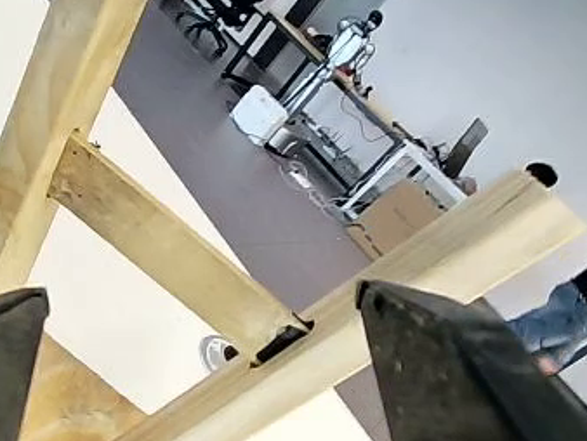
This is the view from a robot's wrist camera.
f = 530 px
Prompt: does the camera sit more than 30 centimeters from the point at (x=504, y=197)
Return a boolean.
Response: false

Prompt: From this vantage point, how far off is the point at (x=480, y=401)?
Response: approximately 6.7 centimeters

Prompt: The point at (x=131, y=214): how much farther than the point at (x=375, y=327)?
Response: approximately 7.1 centimeters

